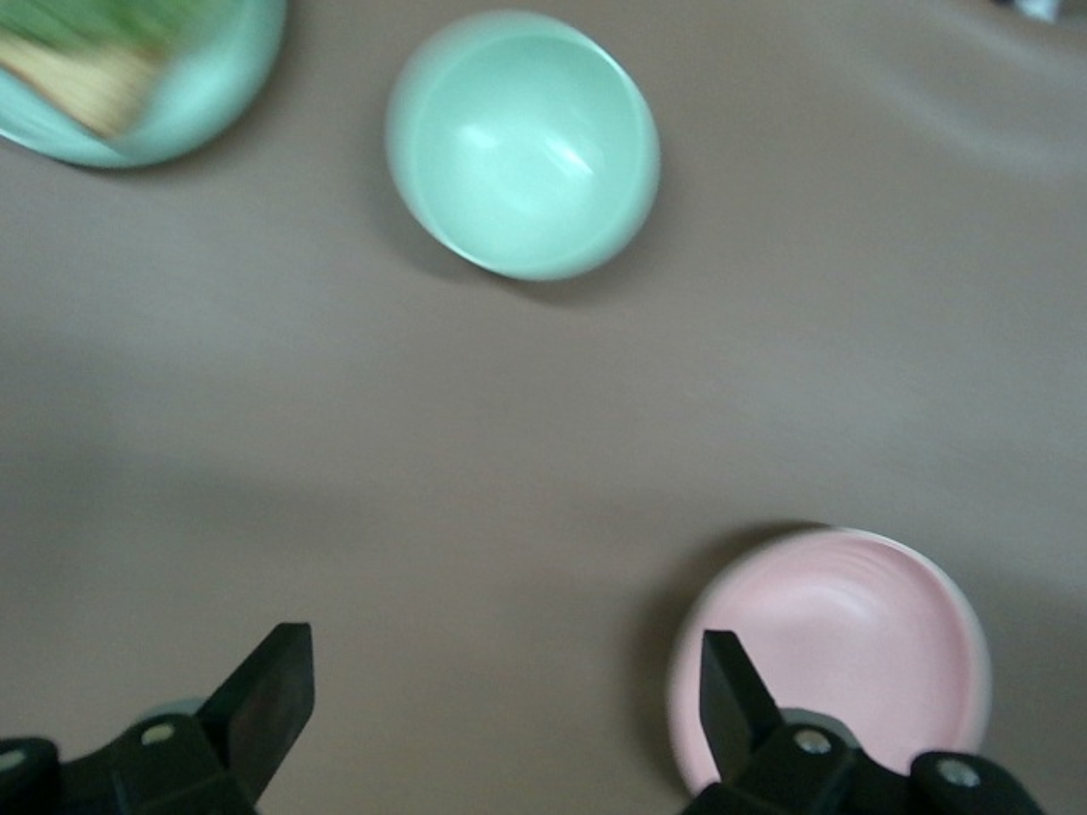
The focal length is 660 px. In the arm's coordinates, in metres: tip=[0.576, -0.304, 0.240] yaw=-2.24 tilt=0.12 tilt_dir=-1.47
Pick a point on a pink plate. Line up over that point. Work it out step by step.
Pink plate: pixel (848, 637)
Where the gripper would land: (499, 515)
Error right in the image ~ 0.214 m
Error up in the image ~ -0.081 m
Image right, in the arm's axes = (cos(yaw), sin(yaw)) = (cos(-2.24), sin(-2.24)) = (-0.620, -0.784)
Image up, in the arm's axes = (-sin(yaw), cos(yaw)) = (0.784, -0.620)
Move = error right * image right + error up * image up = 0.214 * (-0.620, -0.784) + (-0.081) * (0.784, -0.620) = (-0.196, -0.118) m
Target = tip + move = (0.576, -0.304) + (-0.196, -0.118) = (0.380, -0.422) m
Distance to move = sqrt((-0.196)**2 + (-0.118)**2) = 0.229 m
Lined up to begin with (within 0.02 m)? 0.229 >= 0.02, so no
